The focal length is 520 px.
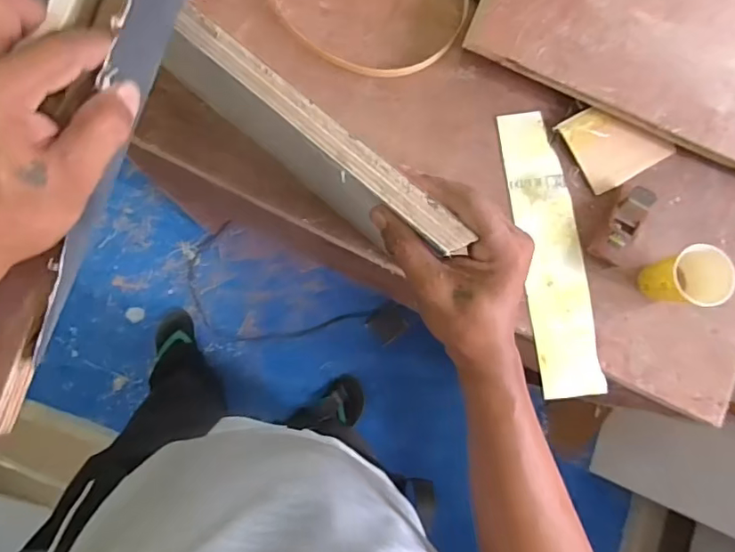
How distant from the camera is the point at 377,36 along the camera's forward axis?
0.722 metres

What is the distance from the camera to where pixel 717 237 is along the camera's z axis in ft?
2.393

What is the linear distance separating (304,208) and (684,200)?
519mm

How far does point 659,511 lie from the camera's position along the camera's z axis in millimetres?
1344

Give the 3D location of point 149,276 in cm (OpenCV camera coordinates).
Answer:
(-61.4, -0.4, 143.6)

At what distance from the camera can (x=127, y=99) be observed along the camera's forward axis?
0.267 meters

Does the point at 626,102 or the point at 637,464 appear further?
the point at 637,464

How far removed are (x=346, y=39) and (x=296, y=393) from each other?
3.179 feet

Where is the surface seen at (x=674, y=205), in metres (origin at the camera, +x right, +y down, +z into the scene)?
(0.418, -0.100, 0.731)

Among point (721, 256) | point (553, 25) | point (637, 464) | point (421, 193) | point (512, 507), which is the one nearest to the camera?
point (421, 193)

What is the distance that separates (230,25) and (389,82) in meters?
0.235

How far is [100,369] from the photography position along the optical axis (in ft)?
4.600

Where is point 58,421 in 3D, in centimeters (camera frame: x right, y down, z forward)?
(-83.1, 38.4, 138.5)

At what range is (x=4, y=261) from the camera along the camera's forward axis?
9.71 inches

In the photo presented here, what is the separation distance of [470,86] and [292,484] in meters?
0.590

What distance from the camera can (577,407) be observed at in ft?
4.730

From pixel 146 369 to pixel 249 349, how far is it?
0.278m

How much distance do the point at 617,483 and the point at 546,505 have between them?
1203 millimetres

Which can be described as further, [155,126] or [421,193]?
[155,126]

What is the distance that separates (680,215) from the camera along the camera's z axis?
0.732 metres

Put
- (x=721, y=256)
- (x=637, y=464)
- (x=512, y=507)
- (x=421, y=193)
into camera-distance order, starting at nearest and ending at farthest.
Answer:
(x=421, y=193) → (x=512, y=507) → (x=721, y=256) → (x=637, y=464)

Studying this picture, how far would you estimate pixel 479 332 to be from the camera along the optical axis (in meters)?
0.351
